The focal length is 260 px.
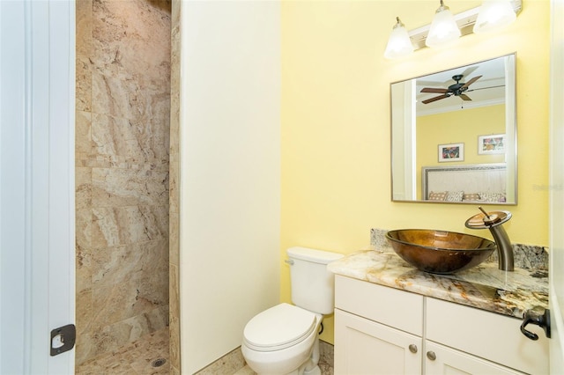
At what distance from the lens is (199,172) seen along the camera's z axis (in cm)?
161

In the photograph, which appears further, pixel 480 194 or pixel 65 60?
pixel 480 194

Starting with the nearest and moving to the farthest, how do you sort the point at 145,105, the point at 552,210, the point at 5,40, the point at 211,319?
1. the point at 5,40
2. the point at 552,210
3. the point at 211,319
4. the point at 145,105

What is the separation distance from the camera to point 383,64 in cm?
165

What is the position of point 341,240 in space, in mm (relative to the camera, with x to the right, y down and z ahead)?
(413, 370, 1824)

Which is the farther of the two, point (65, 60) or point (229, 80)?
point (229, 80)

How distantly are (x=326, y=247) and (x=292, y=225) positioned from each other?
0.35 metres

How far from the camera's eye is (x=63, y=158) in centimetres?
54

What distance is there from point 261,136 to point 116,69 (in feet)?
4.20

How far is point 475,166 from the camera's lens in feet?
4.44

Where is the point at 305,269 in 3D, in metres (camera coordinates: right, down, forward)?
(0.16, 0.57, 1.81)

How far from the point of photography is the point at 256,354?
1.36m

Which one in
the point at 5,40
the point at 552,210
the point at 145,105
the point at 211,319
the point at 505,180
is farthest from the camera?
the point at 145,105

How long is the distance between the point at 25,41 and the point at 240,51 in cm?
156

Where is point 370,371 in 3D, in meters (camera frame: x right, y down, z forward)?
(0.41, 0.85, 1.22)

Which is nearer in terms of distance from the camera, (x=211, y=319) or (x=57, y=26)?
(x=57, y=26)

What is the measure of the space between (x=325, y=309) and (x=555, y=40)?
1.63 meters

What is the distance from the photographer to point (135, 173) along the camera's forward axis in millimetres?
2203

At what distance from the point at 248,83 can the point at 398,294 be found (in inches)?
65.3

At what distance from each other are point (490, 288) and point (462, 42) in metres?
1.23

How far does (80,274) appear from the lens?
6.21ft

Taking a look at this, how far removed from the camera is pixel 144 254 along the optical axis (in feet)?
7.37

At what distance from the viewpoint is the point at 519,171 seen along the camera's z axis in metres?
1.24
